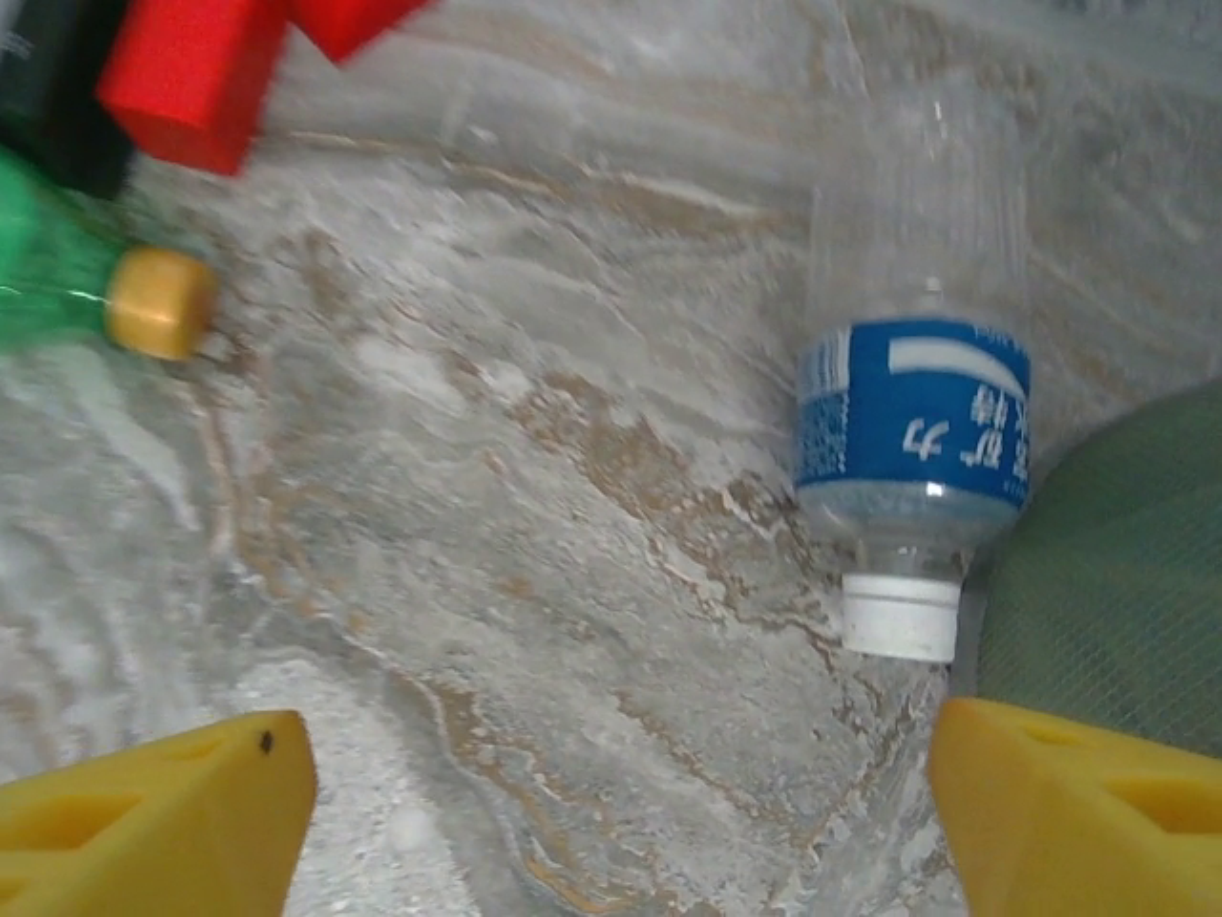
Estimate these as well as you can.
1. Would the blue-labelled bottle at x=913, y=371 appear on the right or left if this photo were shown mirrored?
left
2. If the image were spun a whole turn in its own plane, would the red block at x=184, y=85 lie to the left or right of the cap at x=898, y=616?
left
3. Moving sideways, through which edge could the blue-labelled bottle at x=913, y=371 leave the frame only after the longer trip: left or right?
left
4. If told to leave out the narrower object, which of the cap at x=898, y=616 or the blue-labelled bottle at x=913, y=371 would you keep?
the blue-labelled bottle
